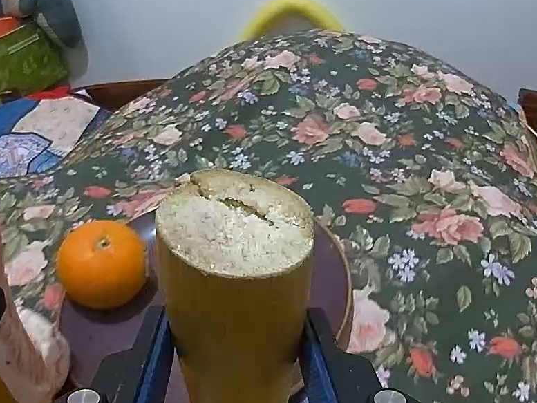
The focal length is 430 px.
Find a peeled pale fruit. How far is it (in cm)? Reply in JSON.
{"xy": [234, 236], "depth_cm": 8.7}
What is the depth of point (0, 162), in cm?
87.9
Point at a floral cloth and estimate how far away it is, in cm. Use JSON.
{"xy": [479, 277], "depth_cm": 26.0}
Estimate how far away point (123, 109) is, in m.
0.721
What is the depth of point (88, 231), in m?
0.274
